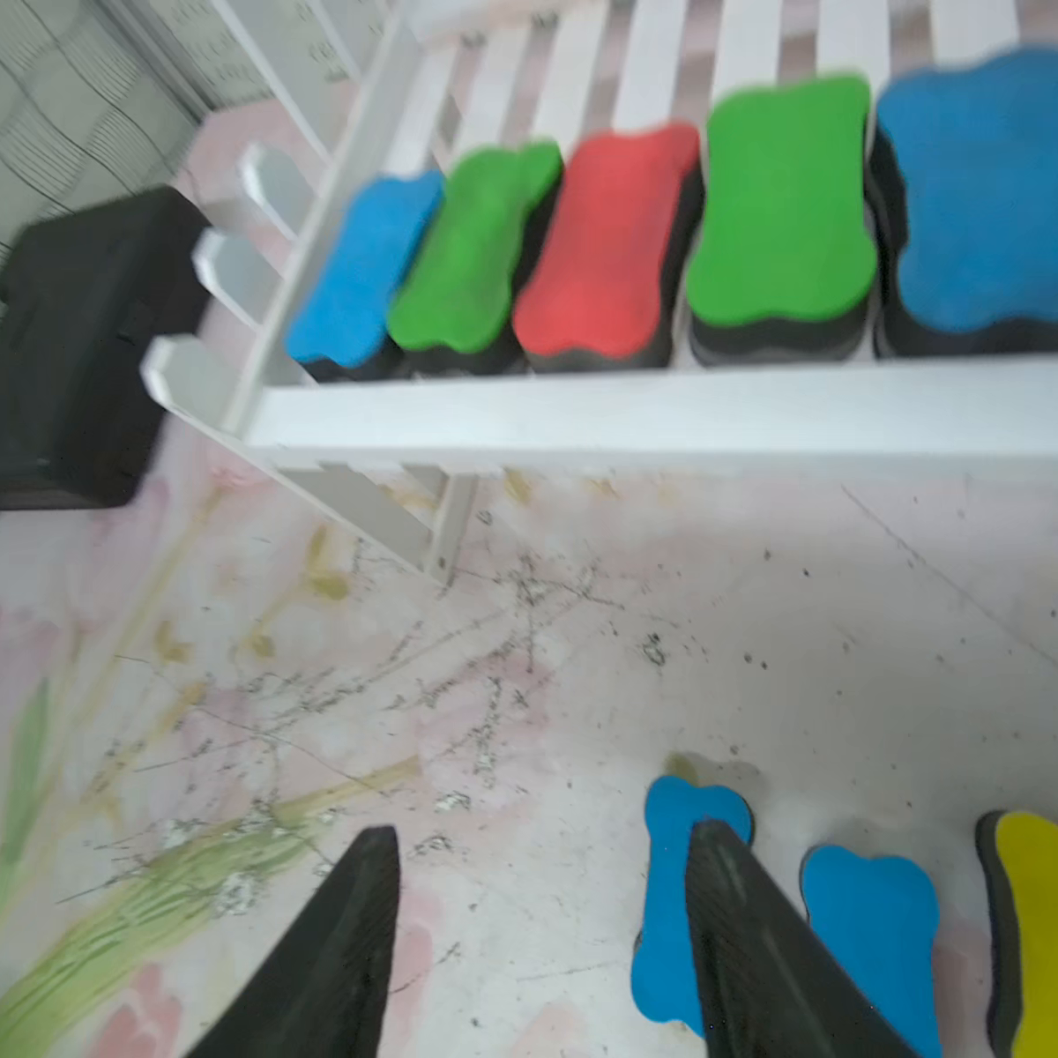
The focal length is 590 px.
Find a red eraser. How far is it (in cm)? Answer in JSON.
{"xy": [594, 306], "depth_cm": 14.3}
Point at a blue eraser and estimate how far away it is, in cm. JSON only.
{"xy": [677, 802], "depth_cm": 22.0}
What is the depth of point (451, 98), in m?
0.241
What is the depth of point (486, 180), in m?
0.175
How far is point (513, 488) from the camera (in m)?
0.317
